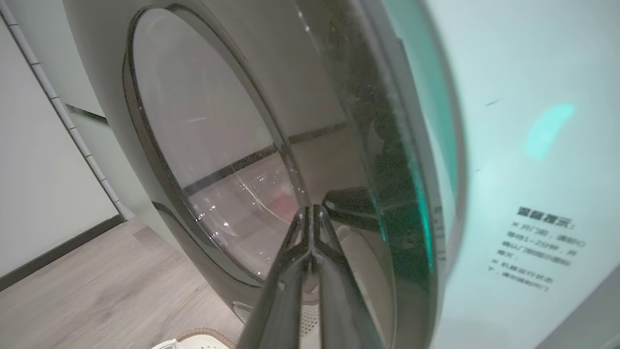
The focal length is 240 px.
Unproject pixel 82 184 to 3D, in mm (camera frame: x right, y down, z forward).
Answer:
(-889, 37, 901)

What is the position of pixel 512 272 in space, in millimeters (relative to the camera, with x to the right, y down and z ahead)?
(105, 50, 119)

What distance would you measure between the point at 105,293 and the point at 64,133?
22.77 inches

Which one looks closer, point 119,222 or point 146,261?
point 146,261

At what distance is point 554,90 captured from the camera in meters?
0.08

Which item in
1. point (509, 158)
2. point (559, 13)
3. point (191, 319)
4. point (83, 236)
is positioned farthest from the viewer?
point (83, 236)

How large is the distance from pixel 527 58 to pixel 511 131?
0.088ft

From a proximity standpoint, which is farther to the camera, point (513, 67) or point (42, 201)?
point (42, 201)

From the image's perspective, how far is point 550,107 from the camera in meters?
0.08

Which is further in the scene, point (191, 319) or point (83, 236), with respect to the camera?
point (83, 236)

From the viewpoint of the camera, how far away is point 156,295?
0.71 meters

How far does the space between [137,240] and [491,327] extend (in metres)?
1.14

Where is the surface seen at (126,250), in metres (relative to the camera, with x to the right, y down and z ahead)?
(-0.700, 0.292, 0.893)

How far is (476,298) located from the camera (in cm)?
14.0

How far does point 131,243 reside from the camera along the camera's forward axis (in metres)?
0.92

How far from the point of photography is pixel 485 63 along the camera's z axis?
0.281ft

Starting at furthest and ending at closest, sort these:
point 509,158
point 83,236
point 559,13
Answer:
point 83,236 → point 509,158 → point 559,13

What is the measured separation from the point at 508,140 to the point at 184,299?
33.22 inches

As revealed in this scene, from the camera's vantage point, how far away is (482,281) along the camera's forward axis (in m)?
0.13

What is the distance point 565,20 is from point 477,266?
0.12 m

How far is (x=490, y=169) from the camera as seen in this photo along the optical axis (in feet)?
0.34

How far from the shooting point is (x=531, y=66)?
8.0 centimetres

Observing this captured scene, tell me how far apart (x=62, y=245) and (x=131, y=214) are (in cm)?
25.8
